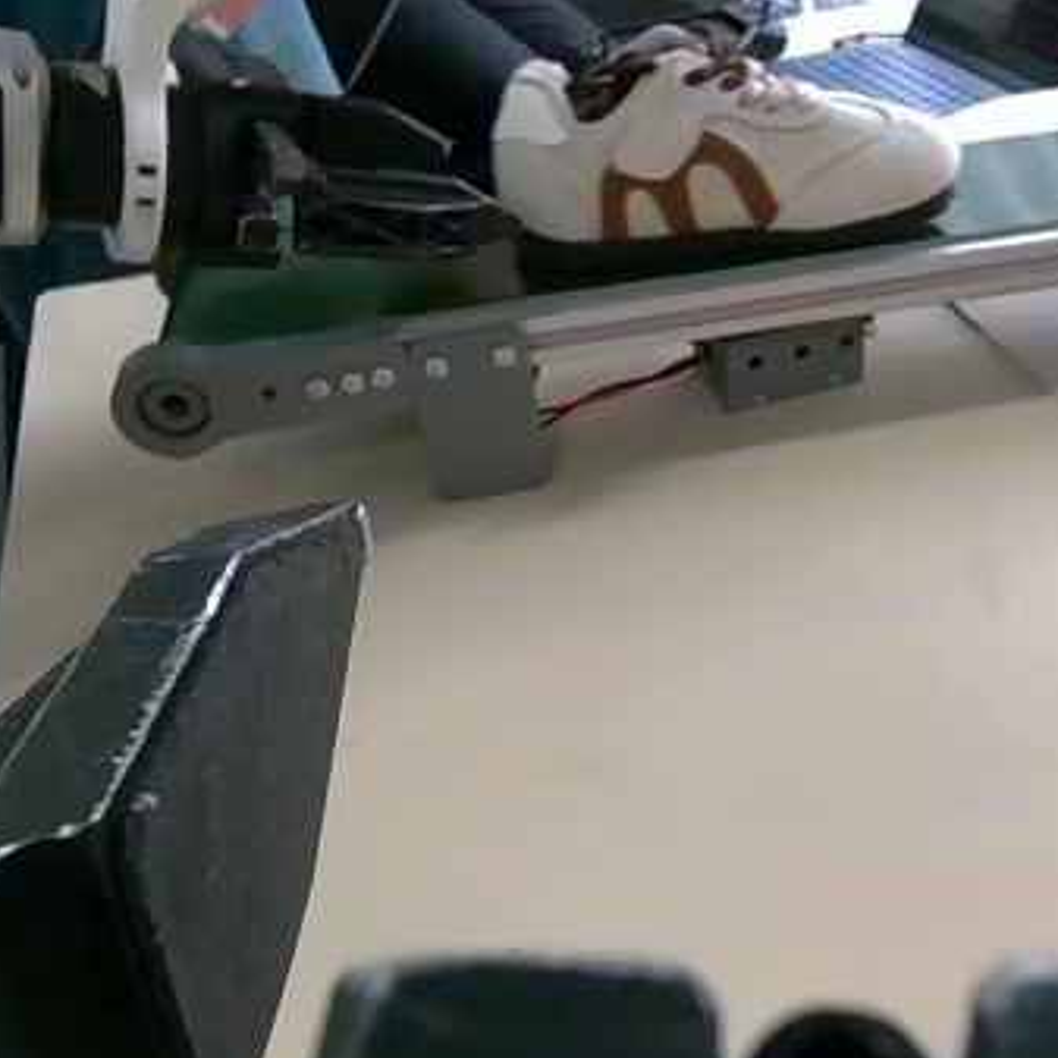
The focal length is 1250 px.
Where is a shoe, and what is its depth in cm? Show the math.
Position in the image: (667, 152)
Edges: (493, 158), (941, 130)
Size in the image = √((941 - 493)² + (158 - 130)²) = 449 px
Real size ≈ 14.8 cm
Distance from the camera = focal length × real size / size in the image = 1250 × 14.8 / 449 = 41.2 cm
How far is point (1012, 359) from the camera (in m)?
0.456
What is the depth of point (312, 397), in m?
0.355
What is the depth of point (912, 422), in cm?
42.6
